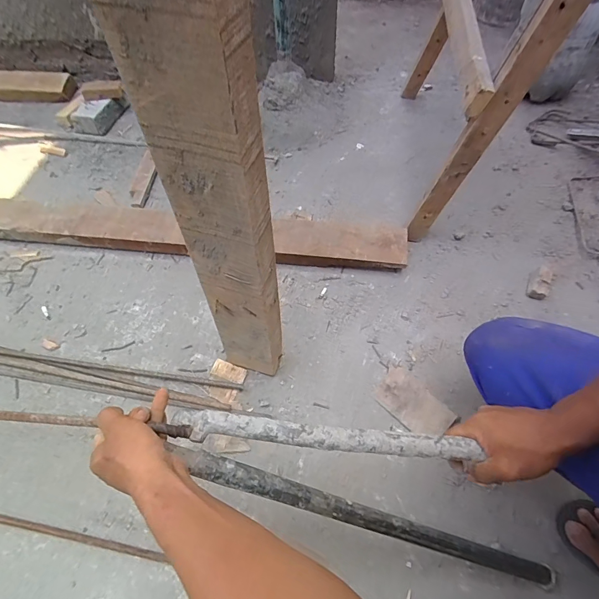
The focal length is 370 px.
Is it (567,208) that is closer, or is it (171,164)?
(171,164)

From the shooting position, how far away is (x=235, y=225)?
43.7cm

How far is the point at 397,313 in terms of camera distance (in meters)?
0.85

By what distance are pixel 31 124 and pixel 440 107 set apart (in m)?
1.42

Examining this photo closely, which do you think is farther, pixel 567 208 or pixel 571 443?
pixel 567 208

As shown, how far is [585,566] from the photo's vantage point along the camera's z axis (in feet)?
1.92

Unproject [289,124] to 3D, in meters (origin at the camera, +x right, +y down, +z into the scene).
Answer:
(-0.030, -0.543, 1.151)

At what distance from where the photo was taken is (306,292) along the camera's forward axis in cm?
89.4

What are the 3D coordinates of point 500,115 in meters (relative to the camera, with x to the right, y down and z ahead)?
(0.376, -0.343, 0.694)

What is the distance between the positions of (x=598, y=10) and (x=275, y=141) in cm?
97.8

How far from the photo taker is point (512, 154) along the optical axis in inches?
44.33

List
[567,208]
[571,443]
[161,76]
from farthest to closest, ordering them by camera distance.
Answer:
[567,208], [571,443], [161,76]

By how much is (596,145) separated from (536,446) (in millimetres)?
1097

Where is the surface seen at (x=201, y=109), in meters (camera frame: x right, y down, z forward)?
(-0.086, -0.167, 0.326)

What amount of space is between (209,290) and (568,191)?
3.427 ft

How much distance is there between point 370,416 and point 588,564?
39.5 centimetres

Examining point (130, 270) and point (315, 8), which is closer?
point (130, 270)

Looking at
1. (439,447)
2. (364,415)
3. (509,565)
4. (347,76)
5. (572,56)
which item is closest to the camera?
(439,447)

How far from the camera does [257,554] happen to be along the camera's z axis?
26.9 centimetres

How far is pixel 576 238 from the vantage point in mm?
944

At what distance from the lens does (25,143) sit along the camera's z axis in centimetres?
121.7

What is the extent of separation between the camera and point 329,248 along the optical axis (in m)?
0.89

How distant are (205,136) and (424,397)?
62.3 centimetres
